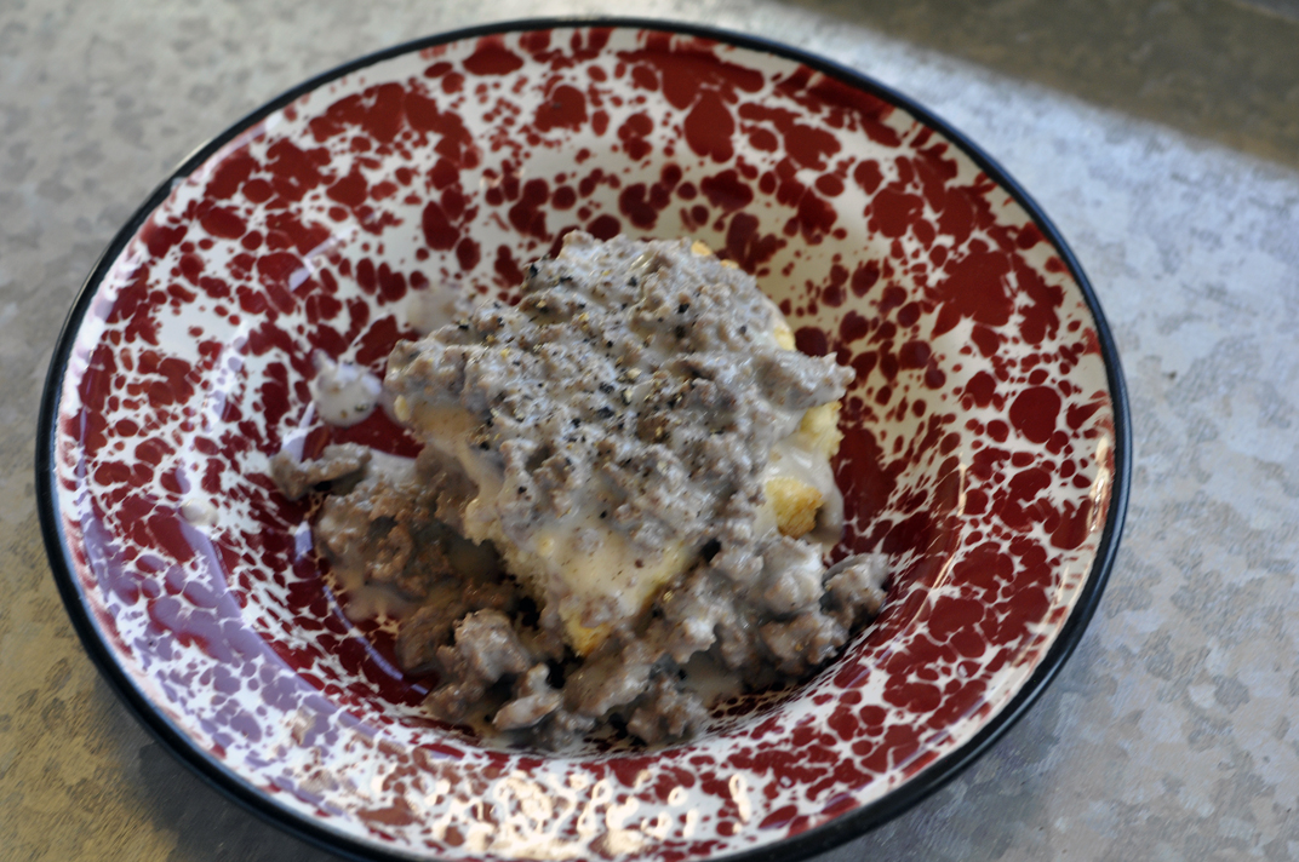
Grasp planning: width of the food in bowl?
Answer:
11.0 cm or so.
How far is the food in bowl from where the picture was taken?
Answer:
I'd estimate 32.0 cm.
